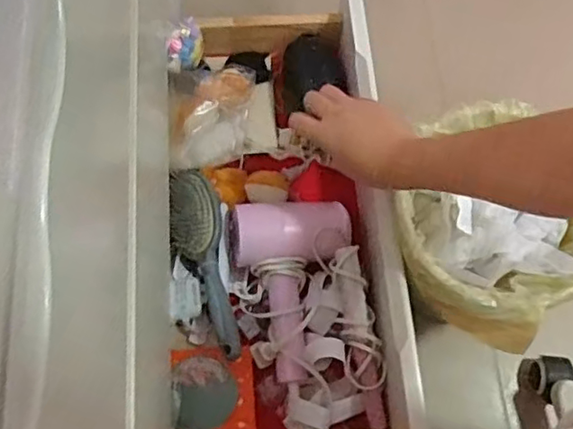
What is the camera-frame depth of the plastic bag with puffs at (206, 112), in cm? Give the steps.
Edge pixels: (211, 70), (211, 167)
Actual size across the view ≈ 12.2 cm
Apparent size = 167 - 70 = 97 px
Focal length ≈ 600 px
Depth = focal length * actual size / apparent size = 600 * 12.2 / 97 = 75.5 cm
